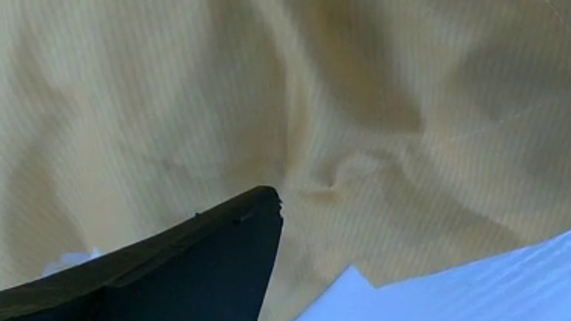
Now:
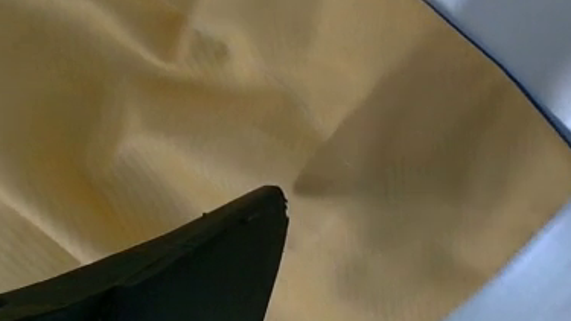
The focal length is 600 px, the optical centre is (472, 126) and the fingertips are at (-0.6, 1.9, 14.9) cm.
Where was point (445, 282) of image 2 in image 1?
out of view
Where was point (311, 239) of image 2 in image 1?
[516, 115]
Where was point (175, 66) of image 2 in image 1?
out of view
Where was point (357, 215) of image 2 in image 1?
out of view
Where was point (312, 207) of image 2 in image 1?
[533, 83]
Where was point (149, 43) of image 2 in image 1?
out of view
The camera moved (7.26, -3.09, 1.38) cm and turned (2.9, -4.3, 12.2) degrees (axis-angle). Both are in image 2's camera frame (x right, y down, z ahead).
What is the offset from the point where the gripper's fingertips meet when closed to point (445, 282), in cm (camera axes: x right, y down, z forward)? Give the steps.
Match in image 1: out of view, so can't triangulate
Depth ≈ 17.0 cm
Right of the camera = (x - centre x) · depth / focal length = (445 - 472) · 17.0 / 600 = -0.8 cm
Down from the camera = (y - centre y) · depth / focal length = (282 - 126) · 17.0 / 600 = 4.4 cm
From the fingertips = (right, down, depth) - fingertips = (-0.8, 4.4, 17.0) - (-0.6, 1.9, 14.9) = (-0.2, 2.5, 2.1) cm
Between the fingers? no
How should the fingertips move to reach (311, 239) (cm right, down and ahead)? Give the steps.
Match in image 1: (516, 115)
Lens distortion: small
Corrected for the turn = (516, 115) rotated by (-2.9, 4.3, -12.2) degrees = (561, 131)
Parallax in x = 561 - 311 = 250 px
Pixels from centre = 561 - 472 = 89 px
Depth = (focal length · move right - pixels from centre · move ahead) / parallax = (600 · 7.26 - 89 · 1.38) / 250 = (4356 - 122.82) / 250 = 4233.18 / 250 = 16.9 cm
Right of the camera = (x - centre x) · depth / focal length = (311 - 472) · 16.9 / 600 = -4.5 cm
Down from the camera = (y - centre y) · depth / focal length = (239 - 126) · 16.9 / 600 = 3.2 cm
From the fingertips = (right, down, depth) - fingertips = (-4.5, 3.2, 16.9) - (-0.6, 1.9, 14.9) = (-3.9, 1.3, 2.0) cm
Between the fingers? no
